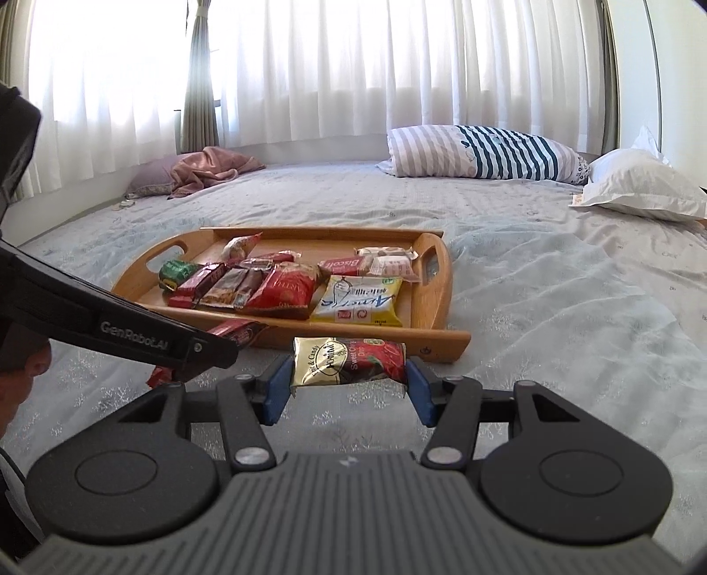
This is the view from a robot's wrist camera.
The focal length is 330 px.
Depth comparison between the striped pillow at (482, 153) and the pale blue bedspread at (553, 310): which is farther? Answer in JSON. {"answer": "striped pillow"}
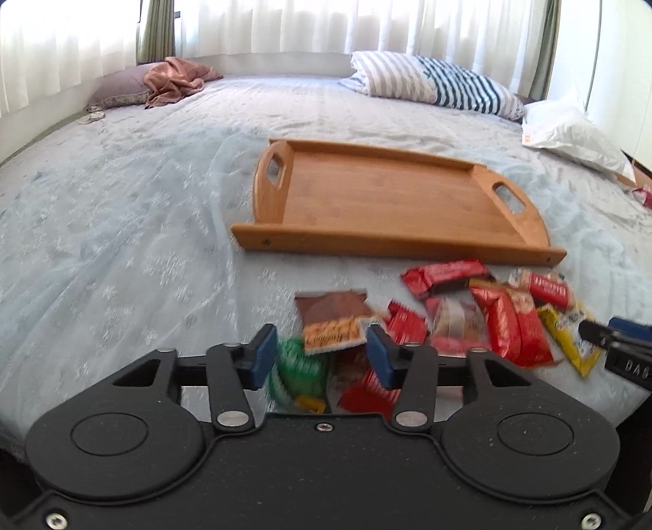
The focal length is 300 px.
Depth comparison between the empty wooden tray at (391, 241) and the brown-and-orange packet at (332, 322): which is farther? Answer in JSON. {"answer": "empty wooden tray"}
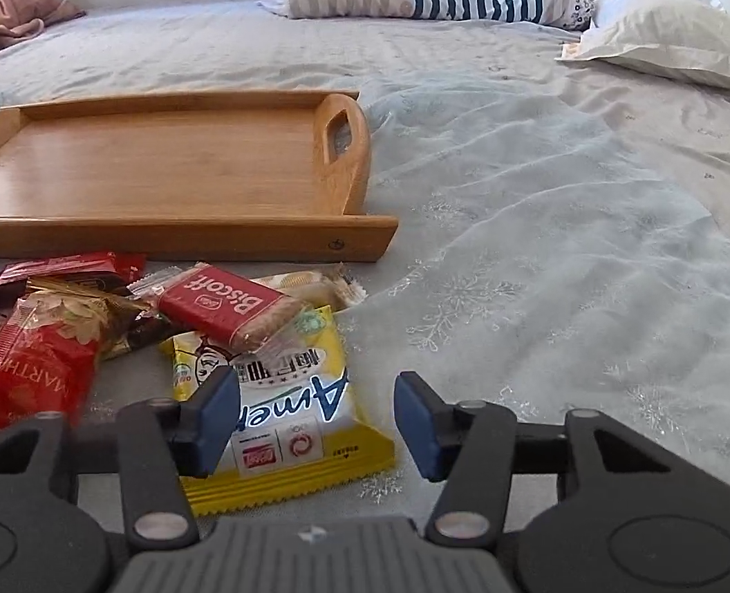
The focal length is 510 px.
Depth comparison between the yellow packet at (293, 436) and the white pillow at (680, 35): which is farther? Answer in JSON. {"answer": "white pillow"}
